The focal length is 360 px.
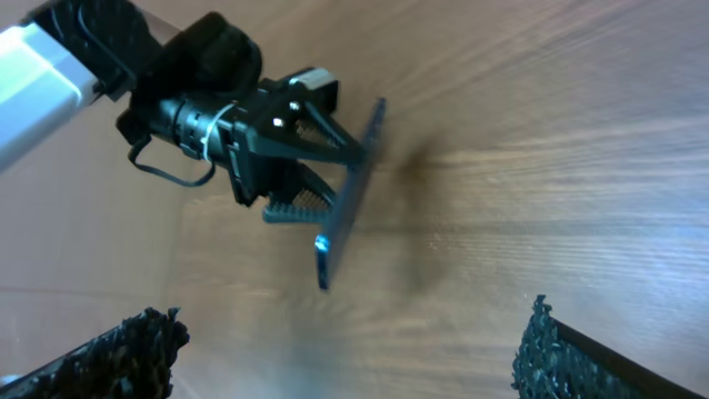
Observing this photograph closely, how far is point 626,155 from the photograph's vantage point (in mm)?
259

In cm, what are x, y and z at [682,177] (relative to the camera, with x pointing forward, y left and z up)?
(23.5, -21.4, 1.4)

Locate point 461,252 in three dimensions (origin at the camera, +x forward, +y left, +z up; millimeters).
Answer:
(332, -98, -49)

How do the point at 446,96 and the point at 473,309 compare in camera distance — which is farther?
the point at 446,96

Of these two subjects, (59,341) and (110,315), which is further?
(110,315)

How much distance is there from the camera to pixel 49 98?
0.238m

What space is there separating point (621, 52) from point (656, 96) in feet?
0.150

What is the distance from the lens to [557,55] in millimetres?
310

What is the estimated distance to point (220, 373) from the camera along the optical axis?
0.577 m

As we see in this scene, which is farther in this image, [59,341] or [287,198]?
[59,341]

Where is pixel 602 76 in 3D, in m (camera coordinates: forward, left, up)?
(0.281, -0.194, 0.097)

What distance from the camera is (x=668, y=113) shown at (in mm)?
247

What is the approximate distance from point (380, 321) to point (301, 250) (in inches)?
6.61

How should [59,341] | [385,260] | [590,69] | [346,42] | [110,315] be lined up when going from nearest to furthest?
[590,69] → [385,260] → [346,42] → [59,341] → [110,315]

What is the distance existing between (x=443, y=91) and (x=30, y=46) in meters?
0.346

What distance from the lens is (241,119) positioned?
9.97 inches

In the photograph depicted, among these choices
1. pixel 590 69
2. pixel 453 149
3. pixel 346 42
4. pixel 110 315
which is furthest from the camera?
pixel 110 315

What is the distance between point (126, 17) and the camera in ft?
0.865

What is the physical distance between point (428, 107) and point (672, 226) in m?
0.239

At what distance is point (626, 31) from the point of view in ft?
0.907

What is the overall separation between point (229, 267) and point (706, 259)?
23.94 inches

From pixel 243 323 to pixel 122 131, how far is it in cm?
35.8

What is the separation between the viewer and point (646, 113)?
0.841ft
